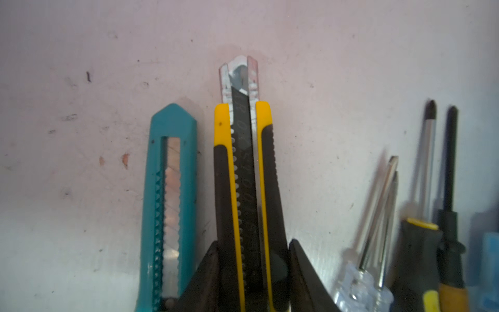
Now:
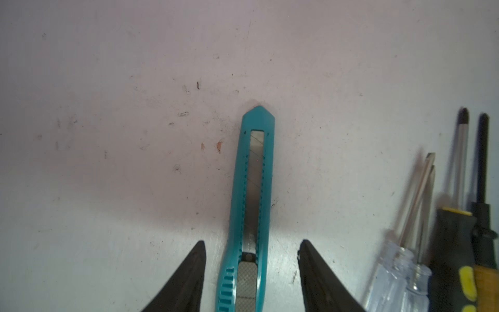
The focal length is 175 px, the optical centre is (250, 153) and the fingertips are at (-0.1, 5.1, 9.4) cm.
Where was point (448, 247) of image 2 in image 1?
[412, 268]
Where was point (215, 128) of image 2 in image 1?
[118, 135]
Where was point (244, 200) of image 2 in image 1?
[158, 230]
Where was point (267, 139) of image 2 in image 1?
[184, 149]
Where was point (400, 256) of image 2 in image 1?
[358, 283]
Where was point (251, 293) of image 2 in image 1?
out of view
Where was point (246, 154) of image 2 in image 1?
[156, 170]
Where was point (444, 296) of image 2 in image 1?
out of view
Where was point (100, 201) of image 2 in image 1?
out of view
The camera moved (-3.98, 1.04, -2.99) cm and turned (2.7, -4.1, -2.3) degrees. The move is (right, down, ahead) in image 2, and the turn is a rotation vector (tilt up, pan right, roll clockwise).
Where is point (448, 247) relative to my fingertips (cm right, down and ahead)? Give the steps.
In image 1: (412, 268)
Lens distortion: small
Corrected for the turn = (412, 268) rotated by (-2.7, 4.1, 2.3) degrees = (438, 297)
Disparity in y = 297 - 247 = 50 px
Pixels from centre = 297 - 153 = 144 px
Depth = (focal length * move down - pixels from centre * move ahead) / disparity = (175 * 1.04 - 144 * (-2.99)) / 50 = (182 - (-430.56)) / 50 = 612.56 / 50 = 12.3 cm
Right of the camera ≈ 14.0 cm
Down from the camera ≈ 6.2 cm
From the fingertips = (right, down, depth) - fingertips = (14.0, 6.2, 12.3) - (-0.1, 5.1, 9.4) = (14.1, 1.1, 2.9) cm
Between the fingers? no
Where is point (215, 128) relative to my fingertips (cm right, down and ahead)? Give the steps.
In image 1: (118, 135)
Lens distortion: small
Corrected for the turn = (118, 135) rotated by (-2.7, 4.1, 2.3) degrees = (138, 139)
Disparity in x = 138 - 215 = -77 px
Pixels from centre = 138 - 250 = -112 px
Depth = (focal length * move right - pixels from centre * move ahead) / disparity = (175 * (-3.98) - (-112) * (-2.99)) / (-77) = (-696.5 - 334.88) / (-77) = -1031.38 / (-77) = 13.4 cm
Right of the camera = (x - centre x) * depth / focal length = (215 - 250) * 13.4 / 175 = -2.7 cm
Down from the camera = (y - centre y) * depth / focal length = (128 - 153) * 13.4 / 175 = -1.9 cm
From the fingertips = (right, down, depth) - fingertips = (-2.7, -1.9, 13.4) - (-0.1, 5.1, 9.4) = (-2.6, -7.0, 4.0) cm
Between the fingers? no
